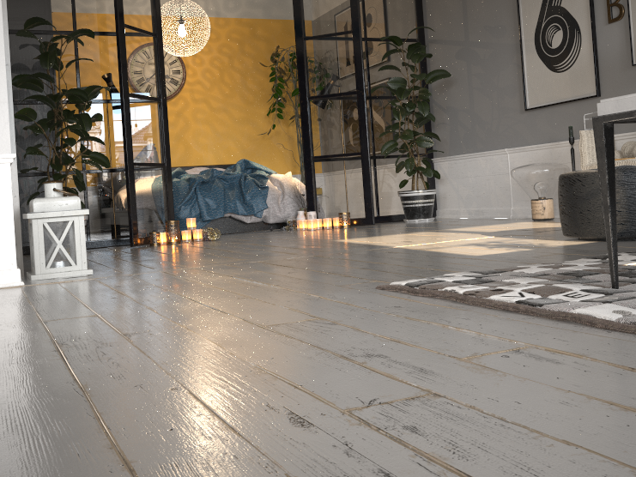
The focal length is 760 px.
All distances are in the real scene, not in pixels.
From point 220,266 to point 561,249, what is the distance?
1591 mm

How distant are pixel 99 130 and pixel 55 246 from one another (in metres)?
2.76

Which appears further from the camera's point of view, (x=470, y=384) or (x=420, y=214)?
(x=420, y=214)

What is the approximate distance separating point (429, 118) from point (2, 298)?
471 cm

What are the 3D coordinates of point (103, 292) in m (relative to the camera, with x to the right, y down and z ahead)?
(-0.82, 0.20, 2.93)

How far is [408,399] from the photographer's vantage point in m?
1.16

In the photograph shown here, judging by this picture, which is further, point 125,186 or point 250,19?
point 250,19

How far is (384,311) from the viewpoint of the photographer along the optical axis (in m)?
2.00

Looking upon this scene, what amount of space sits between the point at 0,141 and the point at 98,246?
2.97 meters

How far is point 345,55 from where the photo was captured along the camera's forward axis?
22.3ft

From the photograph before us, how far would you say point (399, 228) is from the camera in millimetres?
6098

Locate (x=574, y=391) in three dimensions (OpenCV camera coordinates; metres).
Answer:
(0.38, 0.22, 1.14)

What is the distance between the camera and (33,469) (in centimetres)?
96

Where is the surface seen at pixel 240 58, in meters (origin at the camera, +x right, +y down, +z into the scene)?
(-0.98, -2.28, 9.50)

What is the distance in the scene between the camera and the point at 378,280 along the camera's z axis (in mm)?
2695

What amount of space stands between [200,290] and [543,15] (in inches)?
169

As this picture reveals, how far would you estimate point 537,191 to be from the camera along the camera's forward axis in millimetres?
5697

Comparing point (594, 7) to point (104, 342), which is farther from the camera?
point (594, 7)

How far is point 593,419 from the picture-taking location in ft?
3.29

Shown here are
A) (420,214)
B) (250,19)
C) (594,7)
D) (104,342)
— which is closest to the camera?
(104,342)

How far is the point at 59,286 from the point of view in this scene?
10.8 feet

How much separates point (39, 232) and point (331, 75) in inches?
150

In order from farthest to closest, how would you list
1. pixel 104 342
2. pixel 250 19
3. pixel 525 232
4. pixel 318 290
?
pixel 250 19
pixel 525 232
pixel 318 290
pixel 104 342
